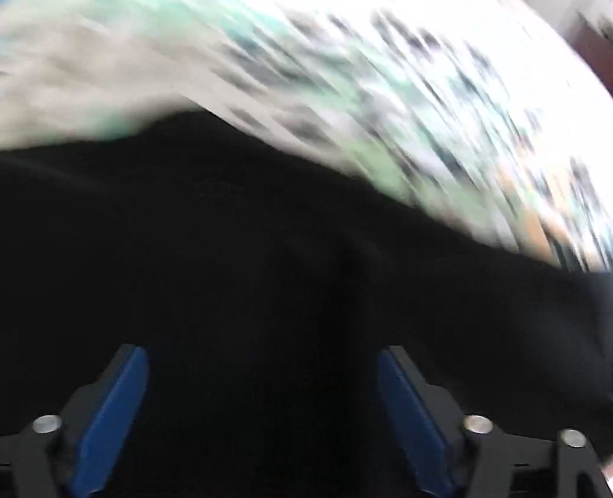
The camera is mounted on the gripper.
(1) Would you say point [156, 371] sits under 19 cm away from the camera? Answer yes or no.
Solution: yes
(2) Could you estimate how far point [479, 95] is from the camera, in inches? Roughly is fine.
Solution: 16 in
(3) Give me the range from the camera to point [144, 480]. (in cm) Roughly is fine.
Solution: 12 cm
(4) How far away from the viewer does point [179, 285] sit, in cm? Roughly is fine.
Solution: 17 cm
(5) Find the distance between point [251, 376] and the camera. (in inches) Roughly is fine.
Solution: 6 in
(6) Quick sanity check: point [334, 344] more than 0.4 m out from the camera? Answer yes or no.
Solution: no
